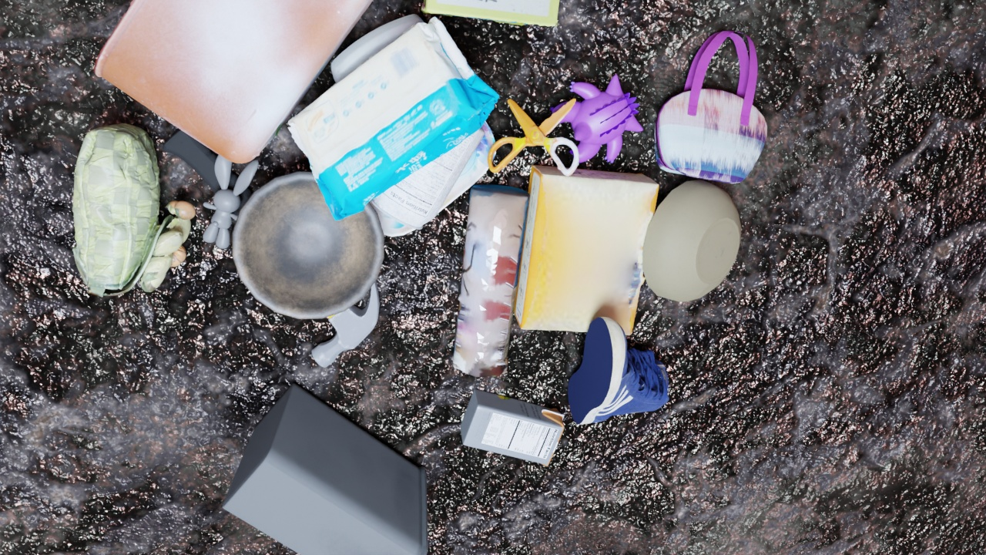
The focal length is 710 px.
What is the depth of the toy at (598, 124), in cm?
82.1
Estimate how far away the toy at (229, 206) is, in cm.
79.2
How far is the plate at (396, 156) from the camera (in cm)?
82.1
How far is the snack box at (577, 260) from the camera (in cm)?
86.1
